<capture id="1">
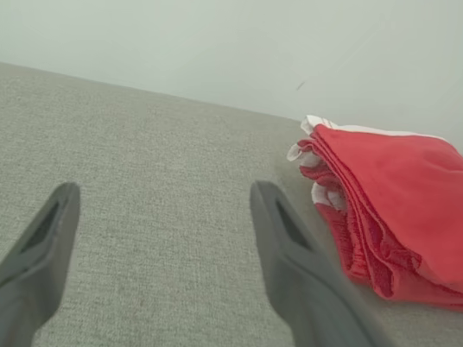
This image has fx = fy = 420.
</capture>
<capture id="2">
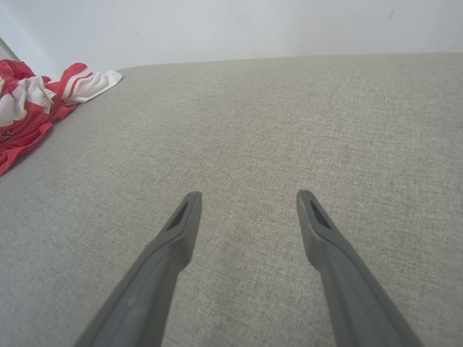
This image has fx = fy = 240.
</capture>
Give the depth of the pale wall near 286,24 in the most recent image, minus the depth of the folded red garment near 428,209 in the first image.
16.5 cm
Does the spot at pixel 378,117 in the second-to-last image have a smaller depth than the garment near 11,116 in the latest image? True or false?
False
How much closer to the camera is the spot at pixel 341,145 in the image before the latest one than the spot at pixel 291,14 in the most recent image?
12.0 cm
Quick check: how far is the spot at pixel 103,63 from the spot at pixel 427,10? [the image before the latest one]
47.7 cm
